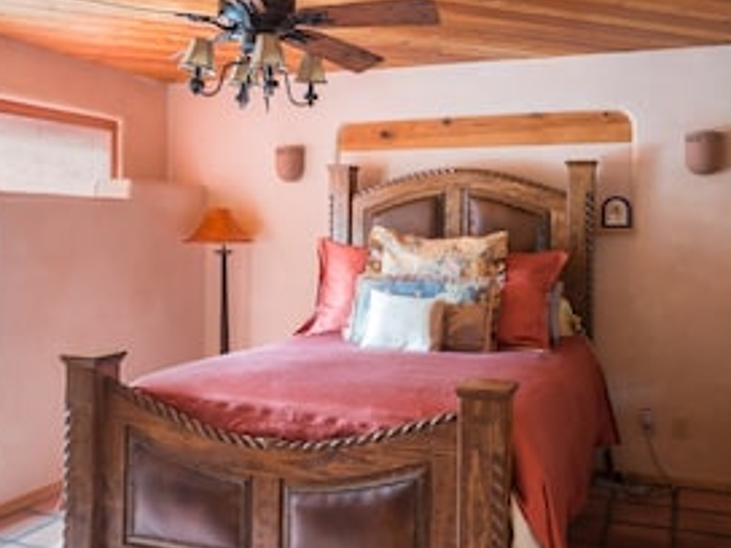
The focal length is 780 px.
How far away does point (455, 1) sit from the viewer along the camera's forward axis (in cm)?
304

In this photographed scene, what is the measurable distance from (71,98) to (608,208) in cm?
287

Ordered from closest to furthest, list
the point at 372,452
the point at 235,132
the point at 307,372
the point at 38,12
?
the point at 372,452
the point at 307,372
the point at 38,12
the point at 235,132

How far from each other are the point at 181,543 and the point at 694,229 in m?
2.77

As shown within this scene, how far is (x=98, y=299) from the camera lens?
13.3 feet

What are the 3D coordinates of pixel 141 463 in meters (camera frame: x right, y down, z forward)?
(-0.70, 0.60, 2.55)

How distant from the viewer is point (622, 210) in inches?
152

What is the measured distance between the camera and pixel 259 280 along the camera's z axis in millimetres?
4776

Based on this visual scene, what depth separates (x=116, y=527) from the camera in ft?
8.53

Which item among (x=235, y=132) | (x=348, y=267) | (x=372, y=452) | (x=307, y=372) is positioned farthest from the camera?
(x=235, y=132)

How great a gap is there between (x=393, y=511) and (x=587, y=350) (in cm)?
167

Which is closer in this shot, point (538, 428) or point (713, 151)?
point (538, 428)

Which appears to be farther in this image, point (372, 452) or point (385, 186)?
point (385, 186)

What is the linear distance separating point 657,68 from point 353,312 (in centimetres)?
197

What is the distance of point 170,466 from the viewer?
8.22 feet

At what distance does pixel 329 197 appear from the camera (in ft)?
14.9

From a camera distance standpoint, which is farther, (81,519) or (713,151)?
(713,151)

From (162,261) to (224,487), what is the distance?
2.32 meters

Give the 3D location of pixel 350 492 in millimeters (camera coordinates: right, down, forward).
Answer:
(-34, 625, 2263)

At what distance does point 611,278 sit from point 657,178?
56 cm

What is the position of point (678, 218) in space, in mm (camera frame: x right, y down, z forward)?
(1588, -281, 3806)

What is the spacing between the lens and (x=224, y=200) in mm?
4844

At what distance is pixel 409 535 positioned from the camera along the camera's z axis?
2195mm
